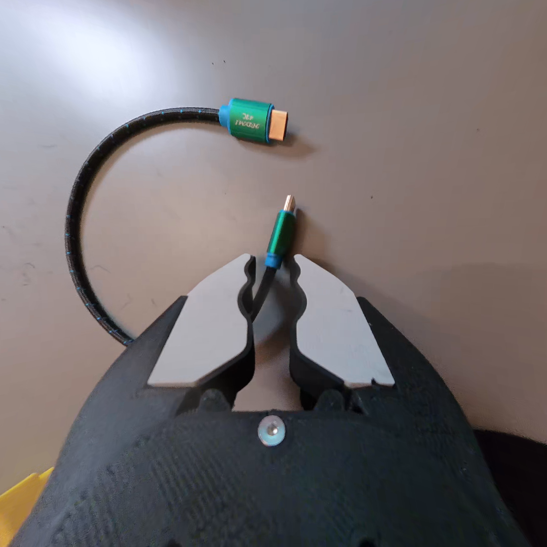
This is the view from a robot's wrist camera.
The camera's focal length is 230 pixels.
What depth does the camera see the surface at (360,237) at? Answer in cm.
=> 13.9
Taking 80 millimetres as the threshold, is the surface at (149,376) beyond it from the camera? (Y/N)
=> N
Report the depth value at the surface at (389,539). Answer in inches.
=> 1.5
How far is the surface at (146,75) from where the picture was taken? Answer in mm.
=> 158
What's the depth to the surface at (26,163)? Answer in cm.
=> 18.2
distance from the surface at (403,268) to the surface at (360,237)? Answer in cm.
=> 3.1
